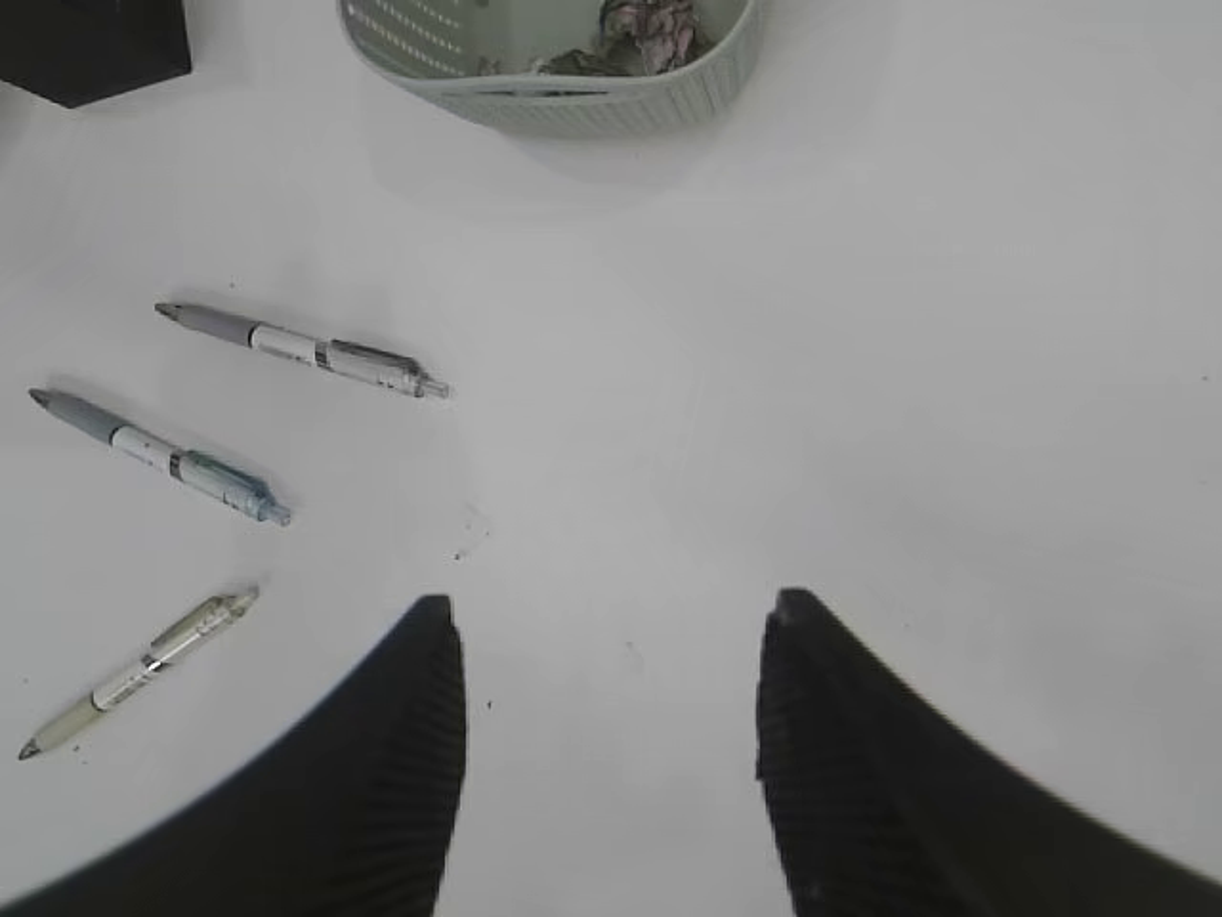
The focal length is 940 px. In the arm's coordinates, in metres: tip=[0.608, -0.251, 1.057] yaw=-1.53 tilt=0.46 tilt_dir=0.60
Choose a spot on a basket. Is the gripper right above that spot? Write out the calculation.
Basket: pixel (571, 96)
Going straight down, the gripper lands at: (762, 459)
Error right in the picture ≈ -0.059 m
Error up in the picture ≈ 0.129 m
Picture right, in the arm's axes = (cos(yaw), sin(yaw)) = (cos(-1.53), sin(-1.53)) = (0.041, -0.999)
Picture up, in the arm's axes = (-sin(yaw), cos(yaw)) = (0.999, 0.041)
Move = error right · picture right + error up · picture up = -0.059 · (0.041, -0.999) + 0.129 · (0.999, 0.041) = (0.126, 0.064) m
Target = tip + move = (0.608, -0.251) + (0.126, 0.064) = (0.734, -0.187) m
Distance to move = √(0.126² + 0.064²) = 0.141 m
Lined up (within 0.02 m)? 0.141 ≥ 0.02, so no
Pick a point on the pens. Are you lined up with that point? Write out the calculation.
Pens: pixel (136, 675)
Going straight down, the gripper lands at: (762, 459)
Error right in the picture ≈ -0.290 m
Error up in the picture ≈ -0.105 m
Picture right, in the arm's axes = (cos(yaw), sin(yaw)) = (cos(-1.53), sin(-1.53)) = (0.041, -0.999)
Picture up, in the arm's axes = (-sin(yaw), cos(yaw)) = (0.999, 0.041)
Move = error right · picture right + error up · picture up = -0.290 · (0.041, -0.999) + (-0.105) · (0.999, 0.041) = (-0.117, 0.285) m
Target = tip + move = (0.608, -0.251) + (-0.117, 0.285) = (0.491, 0.034) m
Distance to move = √((-0.117)² + 0.285²) = 0.308 m
Lined up (within 0.02 m)? 0.308 ≥ 0.02, so no
